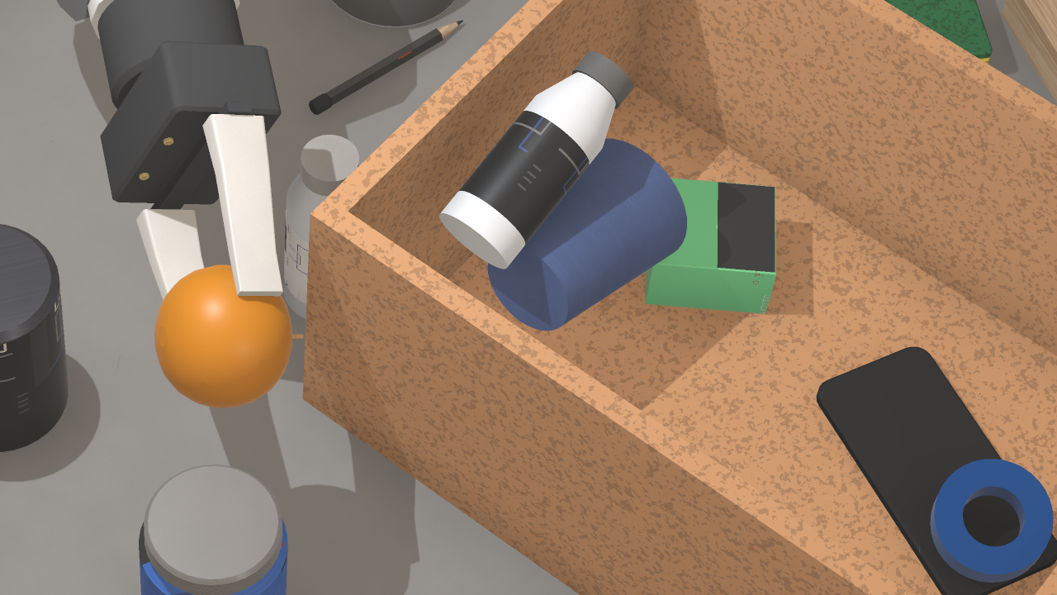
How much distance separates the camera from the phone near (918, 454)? It's about 1.57 meters away.
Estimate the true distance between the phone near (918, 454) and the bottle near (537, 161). Around 0.27 meters.
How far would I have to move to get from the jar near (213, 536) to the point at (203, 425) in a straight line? That's roughly 0.19 meters.
